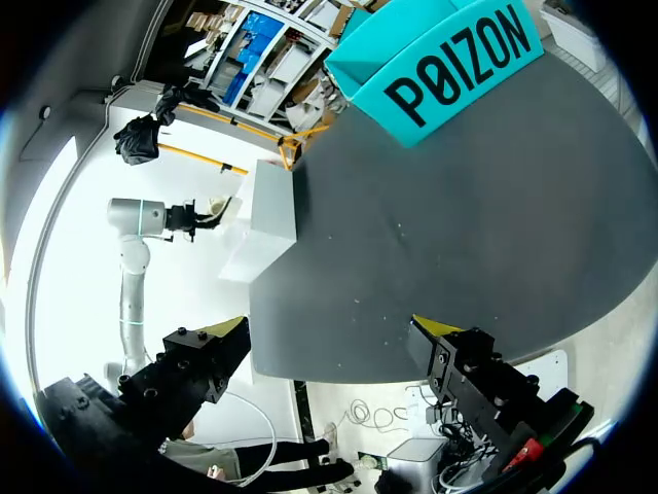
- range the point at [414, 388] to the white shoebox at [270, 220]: 97.9 cm
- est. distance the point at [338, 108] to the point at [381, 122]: 169.1 cm
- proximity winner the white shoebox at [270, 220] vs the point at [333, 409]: The white shoebox at [270, 220]
